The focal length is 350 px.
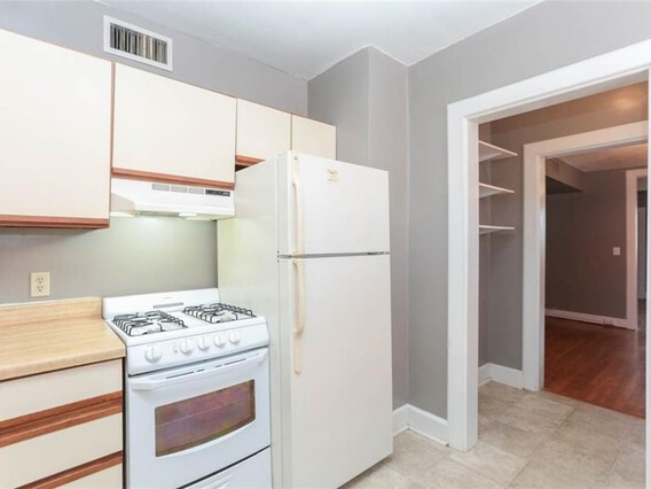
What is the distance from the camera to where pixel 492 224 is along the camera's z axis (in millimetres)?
3653

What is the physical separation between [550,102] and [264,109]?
1.69m

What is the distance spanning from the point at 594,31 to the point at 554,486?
2.43 m

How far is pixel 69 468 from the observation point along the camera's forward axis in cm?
129

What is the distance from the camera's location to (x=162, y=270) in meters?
2.17

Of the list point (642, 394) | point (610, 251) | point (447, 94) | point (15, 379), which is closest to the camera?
point (15, 379)

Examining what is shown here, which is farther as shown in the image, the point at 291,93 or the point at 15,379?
the point at 291,93

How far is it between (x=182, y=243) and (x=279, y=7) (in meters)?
1.53

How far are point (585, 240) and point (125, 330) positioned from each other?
23.6 feet

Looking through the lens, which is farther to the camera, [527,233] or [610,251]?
[610,251]

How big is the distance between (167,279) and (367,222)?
130 cm

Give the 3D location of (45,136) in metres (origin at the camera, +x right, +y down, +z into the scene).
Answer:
(-1.23, -0.48, 1.52)

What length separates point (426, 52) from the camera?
98.2 inches

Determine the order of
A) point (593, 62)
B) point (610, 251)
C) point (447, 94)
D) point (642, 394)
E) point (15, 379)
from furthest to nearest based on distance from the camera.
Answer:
1. point (610, 251)
2. point (642, 394)
3. point (447, 94)
4. point (593, 62)
5. point (15, 379)

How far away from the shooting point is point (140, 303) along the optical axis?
2.01 m

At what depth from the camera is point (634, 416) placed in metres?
2.74

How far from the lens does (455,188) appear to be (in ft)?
7.62

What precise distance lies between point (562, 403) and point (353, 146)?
277cm

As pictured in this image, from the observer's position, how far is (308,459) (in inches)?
69.2

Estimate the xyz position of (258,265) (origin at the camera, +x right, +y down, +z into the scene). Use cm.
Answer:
(-37, 12, 191)

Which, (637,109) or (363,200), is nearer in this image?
(363,200)

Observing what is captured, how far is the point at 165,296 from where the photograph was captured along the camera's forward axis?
2.12 meters

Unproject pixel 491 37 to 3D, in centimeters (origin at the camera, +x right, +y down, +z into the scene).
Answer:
(103, -129, 219)
